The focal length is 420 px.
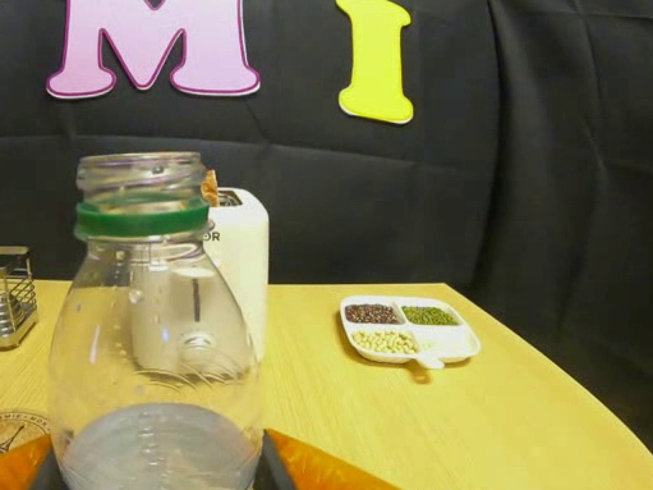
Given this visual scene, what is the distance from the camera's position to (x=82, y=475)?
8.1 centimetres

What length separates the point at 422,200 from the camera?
781 millimetres

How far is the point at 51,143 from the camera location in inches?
21.15

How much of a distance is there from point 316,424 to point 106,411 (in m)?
0.237

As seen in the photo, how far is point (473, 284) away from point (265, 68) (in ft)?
2.153

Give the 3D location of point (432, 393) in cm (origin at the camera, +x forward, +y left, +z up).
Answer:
(35.1, -10.5, -14.5)

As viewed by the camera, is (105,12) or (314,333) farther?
(105,12)

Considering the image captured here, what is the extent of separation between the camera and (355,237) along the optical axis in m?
0.743

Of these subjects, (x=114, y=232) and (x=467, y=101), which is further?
(x=467, y=101)

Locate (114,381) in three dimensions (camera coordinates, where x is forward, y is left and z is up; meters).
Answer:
(0.082, 0.047, -0.037)

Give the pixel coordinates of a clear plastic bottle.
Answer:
(155, 393)

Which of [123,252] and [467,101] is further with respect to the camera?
[467,101]

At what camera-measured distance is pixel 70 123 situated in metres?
0.542

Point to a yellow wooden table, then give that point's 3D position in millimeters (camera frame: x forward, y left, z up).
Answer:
[491, 431], at (299, -153, -164)

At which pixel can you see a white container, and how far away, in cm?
[239,265], 31.4 cm

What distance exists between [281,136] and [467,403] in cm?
51.6

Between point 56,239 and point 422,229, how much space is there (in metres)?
0.655

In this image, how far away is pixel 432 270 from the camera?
832 millimetres

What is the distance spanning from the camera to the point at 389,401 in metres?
0.332

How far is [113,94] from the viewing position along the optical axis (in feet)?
1.821
